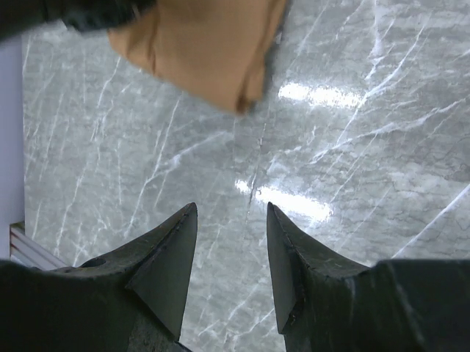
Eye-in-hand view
The left/right displacement of the tan cloth at (204, 45) relative to the tool tip is 35 millimeters to the left.
The along-axis distance from the fingertips to the tan cloth at (204, 45) works out to 217 millimeters.
